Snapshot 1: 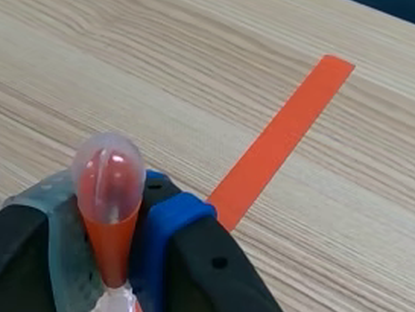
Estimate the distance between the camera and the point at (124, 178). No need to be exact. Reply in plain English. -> 0.10 meters, roughly.
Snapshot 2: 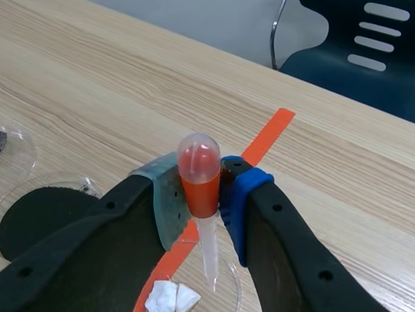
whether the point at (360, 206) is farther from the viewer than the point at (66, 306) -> Yes.
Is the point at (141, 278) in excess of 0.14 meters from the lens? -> No.
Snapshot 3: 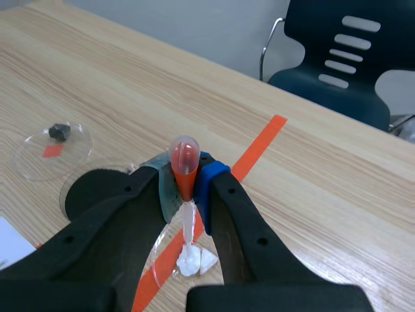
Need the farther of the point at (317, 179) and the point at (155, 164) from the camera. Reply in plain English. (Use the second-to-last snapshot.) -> The point at (317, 179) is further.
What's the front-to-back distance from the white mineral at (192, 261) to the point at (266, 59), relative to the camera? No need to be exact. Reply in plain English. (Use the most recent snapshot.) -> Approximately 0.79 meters.
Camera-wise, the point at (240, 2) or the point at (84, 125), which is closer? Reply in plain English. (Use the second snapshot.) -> The point at (84, 125), by the look of it.
